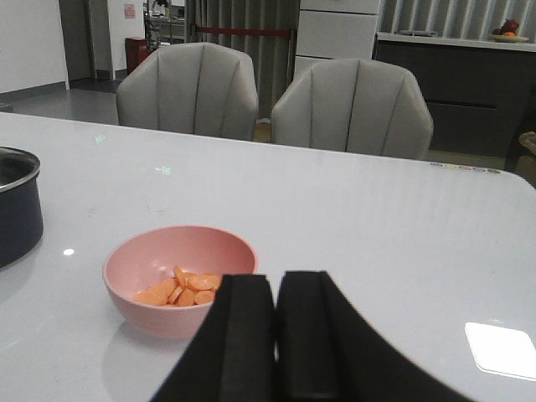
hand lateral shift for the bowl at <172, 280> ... Left 10cm.
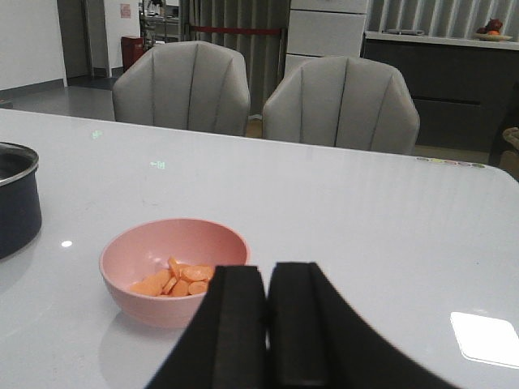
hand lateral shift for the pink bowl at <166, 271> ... Left 10cm.
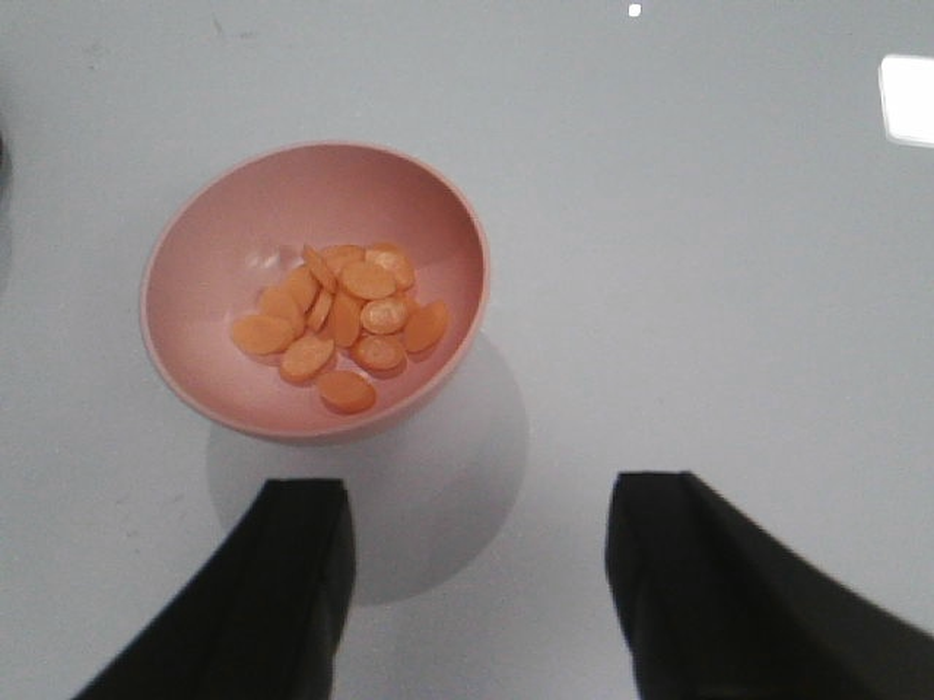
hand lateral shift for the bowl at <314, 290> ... Left 7cm.
